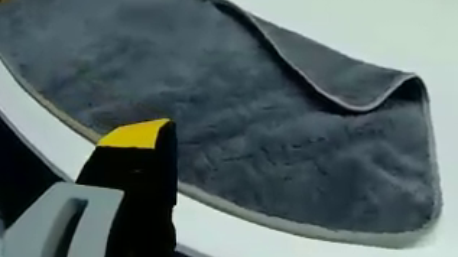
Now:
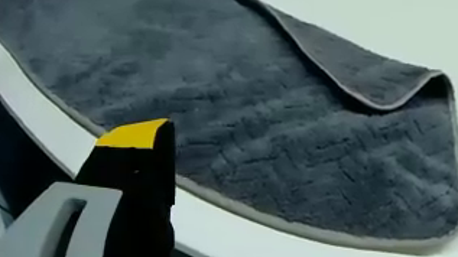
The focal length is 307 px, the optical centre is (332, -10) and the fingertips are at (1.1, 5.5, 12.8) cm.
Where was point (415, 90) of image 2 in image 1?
[389, 91]
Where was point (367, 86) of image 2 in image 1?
[343, 88]
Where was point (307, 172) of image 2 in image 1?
[285, 169]
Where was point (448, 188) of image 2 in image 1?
[422, 185]
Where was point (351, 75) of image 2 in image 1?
[328, 78]
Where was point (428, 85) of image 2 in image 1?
[402, 87]
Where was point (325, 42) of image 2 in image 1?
[304, 48]
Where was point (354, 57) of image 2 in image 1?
[331, 61]
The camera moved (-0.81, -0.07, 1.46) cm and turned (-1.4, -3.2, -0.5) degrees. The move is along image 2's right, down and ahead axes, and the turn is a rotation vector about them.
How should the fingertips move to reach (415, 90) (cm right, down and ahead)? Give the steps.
Match in image 1: (389, 91)
Lens distortion: small
Without the rotation = (389, 91) rotated by (1.4, 3.2, 0.5) degrees = (406, 84)
Parallax in x = 406 − 415 = -9 px, too small to triangulate
Depth ≈ 29.2 cm
Right of the camera ≈ 8.3 cm
Down from the camera ≈ 10.1 cm
Offset = (right, down, depth) − fingertips = (8.3, 10.1, 29.2) − (1.1, 5.5, 12.8) = (7.2, 4.6, 16.4) cm
Between the fingers? no
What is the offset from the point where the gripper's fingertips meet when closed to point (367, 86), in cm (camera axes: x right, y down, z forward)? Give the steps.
Match in image 1: (343, 88)
Lens distortion: small
Without the rotation = (343, 88) rotated by (1.4, 3.2, 0.5) degrees = (359, 80)
Parallax in x = 359 − 367 = -8 px, too small to triangulate
Depth ≈ 30.5 cm
Right of the camera ≈ 3.6 cm
Down from the camera ≈ 9.9 cm
Offset = (right, down, depth) − fingertips = (3.6, 9.9, 30.5) − (1.1, 5.5, 12.8) = (2.5, 4.4, 17.7) cm
Between the fingers? no
